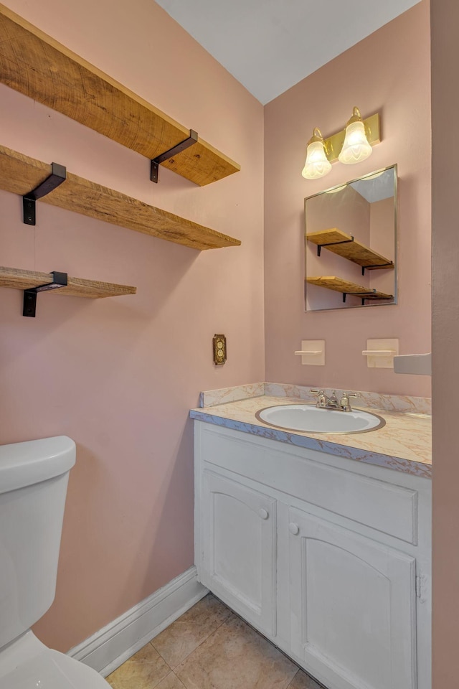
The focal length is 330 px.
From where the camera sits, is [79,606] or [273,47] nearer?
[79,606]

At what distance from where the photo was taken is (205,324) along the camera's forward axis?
5.01 ft

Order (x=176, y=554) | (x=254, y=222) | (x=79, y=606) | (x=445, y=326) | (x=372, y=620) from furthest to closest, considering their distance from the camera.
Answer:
(x=254, y=222)
(x=176, y=554)
(x=79, y=606)
(x=372, y=620)
(x=445, y=326)

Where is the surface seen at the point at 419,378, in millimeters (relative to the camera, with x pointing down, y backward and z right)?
(135, -1303, 752)

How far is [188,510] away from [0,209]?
1316mm

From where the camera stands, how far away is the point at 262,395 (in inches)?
71.6

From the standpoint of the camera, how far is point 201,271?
1.50 meters

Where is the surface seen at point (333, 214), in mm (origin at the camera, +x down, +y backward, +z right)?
(-612, -1545, 491)

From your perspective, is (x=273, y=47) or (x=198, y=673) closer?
(x=198, y=673)

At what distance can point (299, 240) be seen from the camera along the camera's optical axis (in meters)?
1.69

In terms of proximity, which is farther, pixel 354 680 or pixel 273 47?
pixel 273 47

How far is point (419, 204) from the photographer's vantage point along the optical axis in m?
1.29

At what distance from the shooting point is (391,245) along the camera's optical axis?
1369 mm

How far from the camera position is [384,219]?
1386mm

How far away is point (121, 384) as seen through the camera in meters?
1.21

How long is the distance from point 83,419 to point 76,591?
1.86ft

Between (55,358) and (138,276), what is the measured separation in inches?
17.0

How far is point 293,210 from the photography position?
5.63 feet

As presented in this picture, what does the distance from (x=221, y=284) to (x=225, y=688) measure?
152cm

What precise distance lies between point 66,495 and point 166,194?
1.16 metres

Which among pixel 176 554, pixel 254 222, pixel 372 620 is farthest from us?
pixel 254 222

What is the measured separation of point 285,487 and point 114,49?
5.38 ft

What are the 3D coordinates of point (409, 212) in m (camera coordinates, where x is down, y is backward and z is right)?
(-0.53, -1.32, 0.73)
